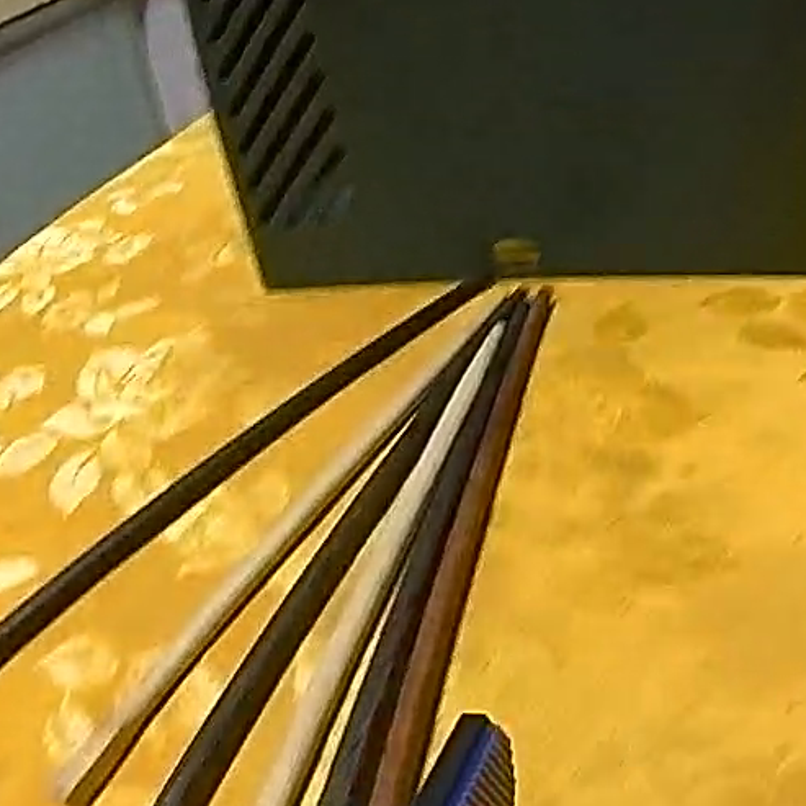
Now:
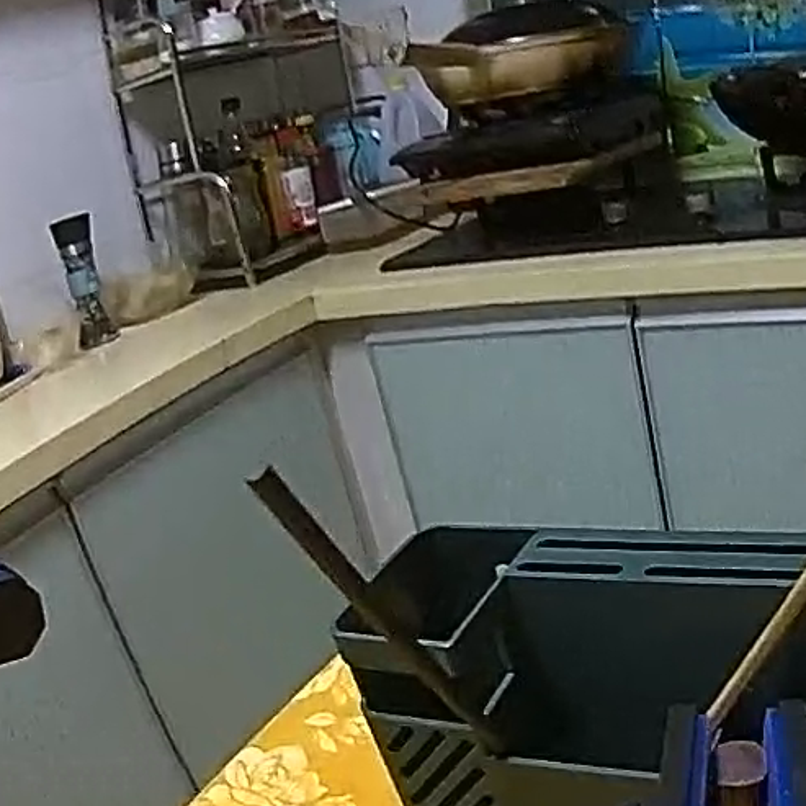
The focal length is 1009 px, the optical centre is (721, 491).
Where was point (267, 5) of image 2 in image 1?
out of view
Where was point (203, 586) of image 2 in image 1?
[9, 231]
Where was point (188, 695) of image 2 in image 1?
out of view
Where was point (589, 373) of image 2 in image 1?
out of view
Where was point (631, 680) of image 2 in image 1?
out of view
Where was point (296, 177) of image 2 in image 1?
out of view
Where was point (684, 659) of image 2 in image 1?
out of view
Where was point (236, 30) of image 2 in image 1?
out of view
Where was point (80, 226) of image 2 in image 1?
out of view
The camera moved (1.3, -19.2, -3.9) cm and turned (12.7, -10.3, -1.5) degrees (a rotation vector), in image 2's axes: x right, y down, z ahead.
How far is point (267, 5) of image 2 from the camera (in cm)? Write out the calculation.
In image 1: out of view, so can't triangulate
Depth: about 137.3 cm
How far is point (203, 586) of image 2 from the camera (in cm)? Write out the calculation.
In image 1: (9, 231)
Lens distortion: too large to triangulate
Depth: about 103.3 cm
